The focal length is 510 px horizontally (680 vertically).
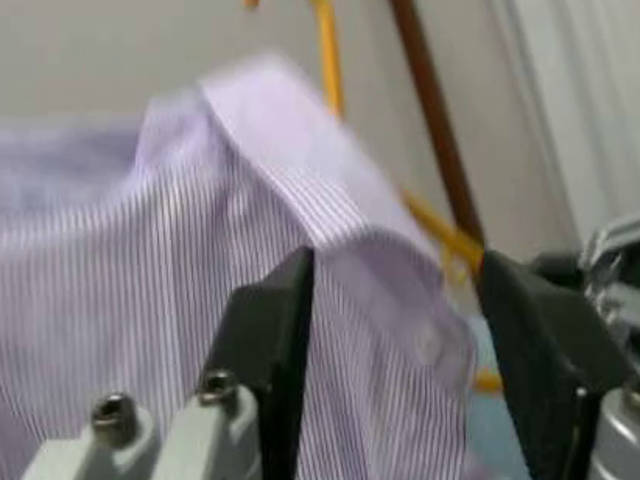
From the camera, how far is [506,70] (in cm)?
123.4

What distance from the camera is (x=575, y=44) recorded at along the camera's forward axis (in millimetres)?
1145

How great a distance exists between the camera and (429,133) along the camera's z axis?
1092mm

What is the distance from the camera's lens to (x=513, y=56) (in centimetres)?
125.8

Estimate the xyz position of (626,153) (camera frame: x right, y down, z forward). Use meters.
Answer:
(0.692, -0.146, 1.105)

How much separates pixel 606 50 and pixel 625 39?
40 mm

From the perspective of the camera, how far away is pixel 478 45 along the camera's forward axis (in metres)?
1.21

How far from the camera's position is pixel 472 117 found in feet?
3.75

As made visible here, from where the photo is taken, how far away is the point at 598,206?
3.856ft

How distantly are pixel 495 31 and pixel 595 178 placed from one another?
359mm

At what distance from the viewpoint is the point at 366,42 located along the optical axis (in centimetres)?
104.7

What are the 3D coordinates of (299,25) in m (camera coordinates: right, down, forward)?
(-0.036, -0.296, 0.970)

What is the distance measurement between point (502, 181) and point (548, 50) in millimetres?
270

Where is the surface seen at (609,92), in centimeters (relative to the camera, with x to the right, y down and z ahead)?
(64.9, -24.7, 110.6)

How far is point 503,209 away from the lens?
1.13m

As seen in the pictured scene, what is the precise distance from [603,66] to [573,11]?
4.51 inches

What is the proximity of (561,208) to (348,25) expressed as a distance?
0.64 m
